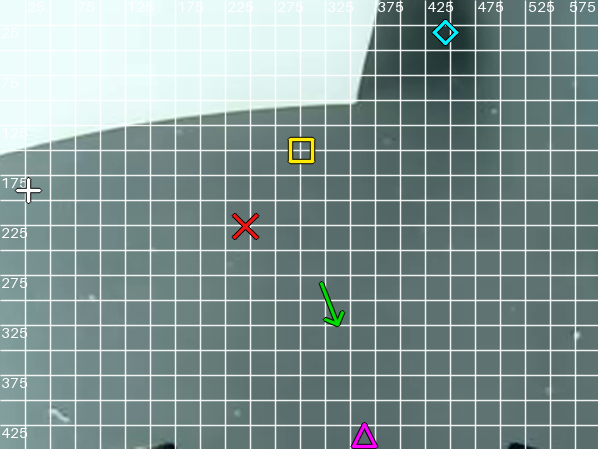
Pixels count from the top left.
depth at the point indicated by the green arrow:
8.9 in
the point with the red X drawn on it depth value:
9.1 in
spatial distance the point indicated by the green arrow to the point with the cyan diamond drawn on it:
7.3 in
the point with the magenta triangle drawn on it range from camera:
8.5 in
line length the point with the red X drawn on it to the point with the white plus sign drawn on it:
5.4 in
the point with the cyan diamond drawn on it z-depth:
9.8 in
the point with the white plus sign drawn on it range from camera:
9.3 in
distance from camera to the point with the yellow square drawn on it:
9.4 in
